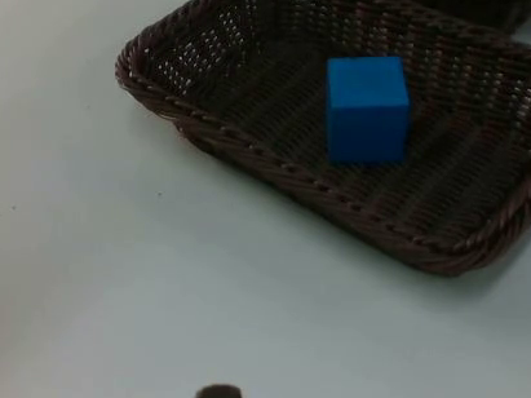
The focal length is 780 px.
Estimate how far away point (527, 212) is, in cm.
44.3
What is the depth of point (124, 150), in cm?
56.4
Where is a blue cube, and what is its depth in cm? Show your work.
Position in the image: (370, 110)
Edge pixels: (368, 57), (368, 163)
Size in the image = 163 - 57 = 106 px
Physical size ≈ 6.9 cm
Depth = focal length × physical size / size in the image = 780 × 6.9 / 106 = 50.8 cm
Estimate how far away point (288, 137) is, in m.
0.55
